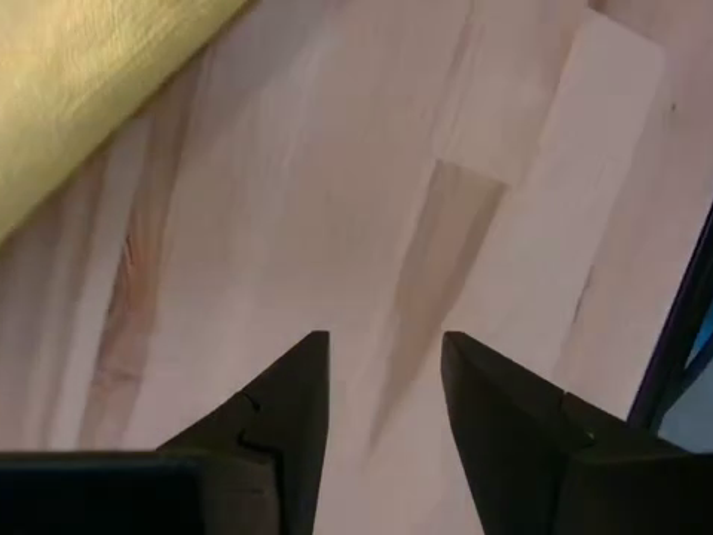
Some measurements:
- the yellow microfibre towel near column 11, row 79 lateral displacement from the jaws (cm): left 10.1
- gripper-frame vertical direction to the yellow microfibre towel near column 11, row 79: up
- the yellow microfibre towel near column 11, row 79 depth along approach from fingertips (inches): 1.6
